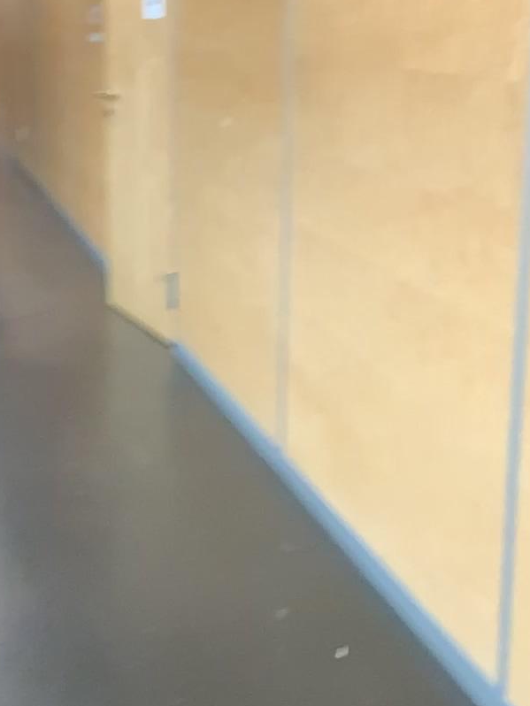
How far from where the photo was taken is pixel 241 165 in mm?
4375

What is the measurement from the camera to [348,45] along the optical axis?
356cm

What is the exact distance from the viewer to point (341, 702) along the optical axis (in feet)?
10.0

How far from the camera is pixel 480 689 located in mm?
3020

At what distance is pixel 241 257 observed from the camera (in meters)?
4.44

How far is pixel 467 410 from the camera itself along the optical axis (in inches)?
116

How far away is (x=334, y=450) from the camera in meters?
3.62

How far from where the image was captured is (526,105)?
8.43ft

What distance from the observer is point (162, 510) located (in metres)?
4.10
